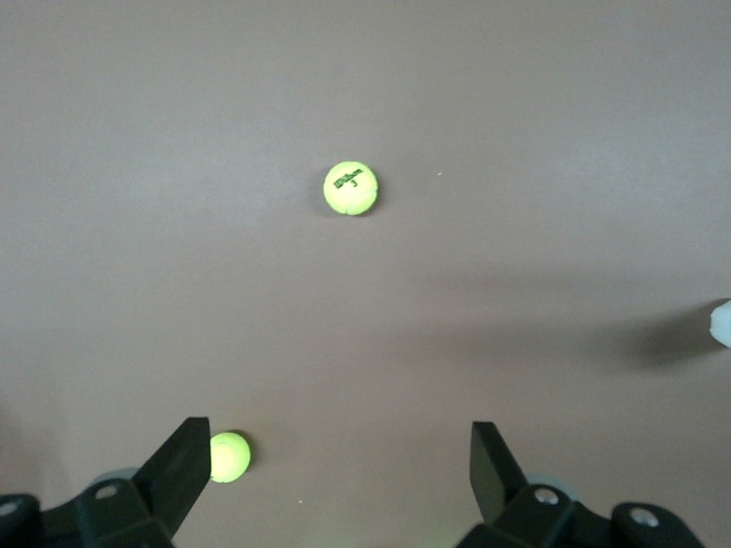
To face the tennis ball at x=351, y=185 head-on, the arm should shift in its camera frame up.
To be level with the tennis ball at x=351, y=185, the gripper must still advance 40 cm.
